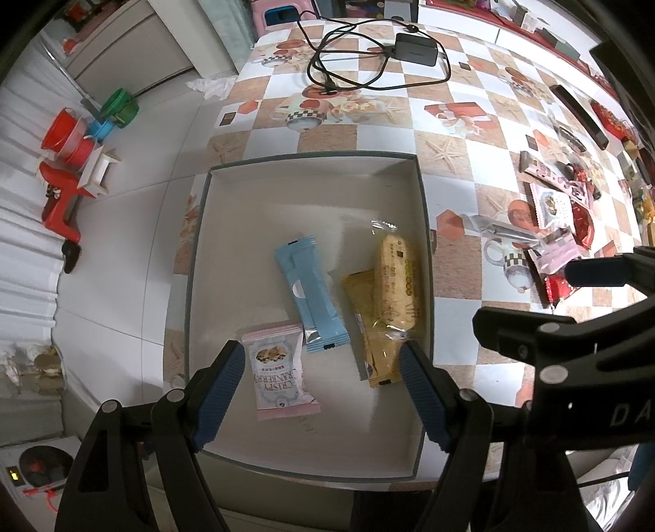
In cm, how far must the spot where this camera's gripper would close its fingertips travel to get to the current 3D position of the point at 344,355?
8.9

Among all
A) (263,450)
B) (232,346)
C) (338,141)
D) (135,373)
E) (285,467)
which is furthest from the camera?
(135,373)

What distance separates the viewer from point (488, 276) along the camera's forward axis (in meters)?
0.209

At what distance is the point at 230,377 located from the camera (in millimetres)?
93

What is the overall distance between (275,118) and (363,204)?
170 mm

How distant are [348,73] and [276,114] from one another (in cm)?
12.8

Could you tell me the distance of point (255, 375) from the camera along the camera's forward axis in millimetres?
199

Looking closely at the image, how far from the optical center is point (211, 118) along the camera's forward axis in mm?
1042

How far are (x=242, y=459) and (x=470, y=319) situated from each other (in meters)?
0.252

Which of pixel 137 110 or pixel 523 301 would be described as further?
pixel 137 110

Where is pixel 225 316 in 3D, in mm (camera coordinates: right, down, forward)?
(-95, 37, 233)

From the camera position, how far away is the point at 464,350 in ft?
0.665

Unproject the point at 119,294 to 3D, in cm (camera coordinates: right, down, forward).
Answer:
(-99.4, 7.3, 94.2)

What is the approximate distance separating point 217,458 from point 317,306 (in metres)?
0.180

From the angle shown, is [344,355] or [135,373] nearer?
[344,355]

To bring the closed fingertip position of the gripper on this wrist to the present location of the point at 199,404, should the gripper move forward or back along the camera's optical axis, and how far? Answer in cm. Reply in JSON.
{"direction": "back", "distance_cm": 6.3}

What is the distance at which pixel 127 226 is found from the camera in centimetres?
100.7

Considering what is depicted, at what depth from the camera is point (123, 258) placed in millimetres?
975

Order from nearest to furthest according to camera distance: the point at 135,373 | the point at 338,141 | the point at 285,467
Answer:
the point at 285,467, the point at 338,141, the point at 135,373

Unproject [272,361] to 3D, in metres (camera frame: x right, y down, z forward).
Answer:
(-0.041, 0.068, 0.197)

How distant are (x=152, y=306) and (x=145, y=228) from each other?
390 mm

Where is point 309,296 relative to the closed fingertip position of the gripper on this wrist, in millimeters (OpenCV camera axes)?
(-10, -20, 78)

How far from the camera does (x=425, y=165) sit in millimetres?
235

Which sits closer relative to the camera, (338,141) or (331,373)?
(331,373)

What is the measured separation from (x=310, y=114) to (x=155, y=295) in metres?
0.990

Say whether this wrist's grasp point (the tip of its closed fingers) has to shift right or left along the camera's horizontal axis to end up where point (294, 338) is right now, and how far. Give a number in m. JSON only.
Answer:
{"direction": "left", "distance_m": 0.023}

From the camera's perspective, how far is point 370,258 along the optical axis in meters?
0.223
